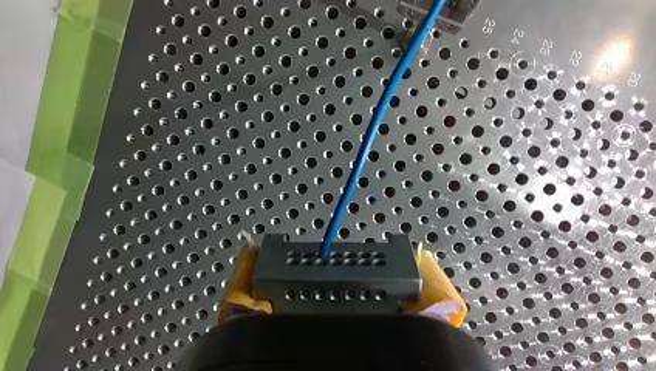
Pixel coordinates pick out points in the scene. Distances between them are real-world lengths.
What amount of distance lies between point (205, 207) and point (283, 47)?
0.130m

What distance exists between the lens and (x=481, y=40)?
1.014 feet

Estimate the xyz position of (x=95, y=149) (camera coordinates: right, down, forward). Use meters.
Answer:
(-0.175, -0.037, 0.348)

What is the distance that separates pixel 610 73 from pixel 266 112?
23.1 centimetres

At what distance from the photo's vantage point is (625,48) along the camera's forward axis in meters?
0.301

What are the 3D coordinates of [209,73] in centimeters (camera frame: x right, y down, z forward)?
(-8.5, -8.9, 33.0)

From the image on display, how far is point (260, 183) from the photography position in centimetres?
34.0

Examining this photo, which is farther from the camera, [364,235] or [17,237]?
[17,237]

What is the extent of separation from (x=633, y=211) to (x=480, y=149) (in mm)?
111

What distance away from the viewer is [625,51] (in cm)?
30.1

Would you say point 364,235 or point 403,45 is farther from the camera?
point 364,235

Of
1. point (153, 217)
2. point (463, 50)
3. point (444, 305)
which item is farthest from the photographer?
point (153, 217)

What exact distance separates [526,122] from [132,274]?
0.310 meters

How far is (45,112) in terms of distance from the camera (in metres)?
0.348

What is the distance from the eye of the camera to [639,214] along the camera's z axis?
12.49 inches

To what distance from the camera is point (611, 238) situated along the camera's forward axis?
32.2cm

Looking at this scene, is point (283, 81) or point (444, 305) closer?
point (444, 305)

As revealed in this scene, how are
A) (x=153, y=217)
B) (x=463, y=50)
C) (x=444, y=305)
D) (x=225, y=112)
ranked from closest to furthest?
(x=444, y=305), (x=463, y=50), (x=225, y=112), (x=153, y=217)

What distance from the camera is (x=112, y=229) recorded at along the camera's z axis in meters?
0.358

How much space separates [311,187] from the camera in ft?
1.104

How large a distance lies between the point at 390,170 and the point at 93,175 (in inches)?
8.74

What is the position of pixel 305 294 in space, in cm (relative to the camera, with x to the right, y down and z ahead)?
(-0.6, 2.4, 11.6)

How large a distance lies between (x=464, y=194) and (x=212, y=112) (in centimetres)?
18.8
